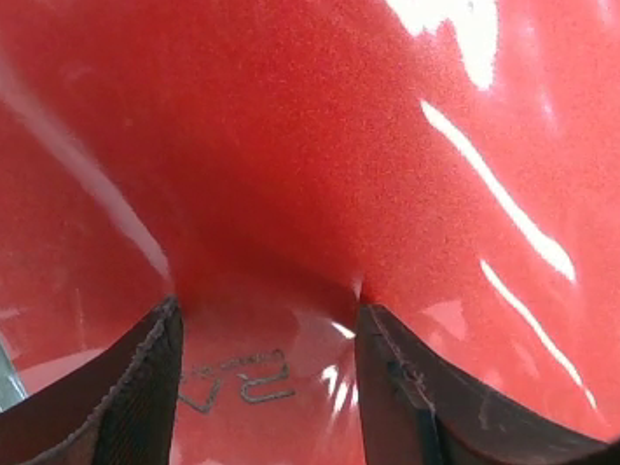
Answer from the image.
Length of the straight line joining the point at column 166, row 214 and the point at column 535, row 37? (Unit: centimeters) 8 cm.
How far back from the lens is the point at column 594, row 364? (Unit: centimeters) 16 cm.
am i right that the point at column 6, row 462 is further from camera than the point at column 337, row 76 No.
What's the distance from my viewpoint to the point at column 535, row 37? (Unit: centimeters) 13 cm.
